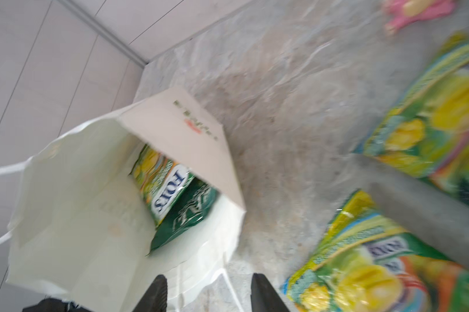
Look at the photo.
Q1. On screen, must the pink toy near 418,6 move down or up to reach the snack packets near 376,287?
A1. down

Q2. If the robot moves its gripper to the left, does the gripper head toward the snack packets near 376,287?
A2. no

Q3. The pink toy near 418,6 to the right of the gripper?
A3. yes

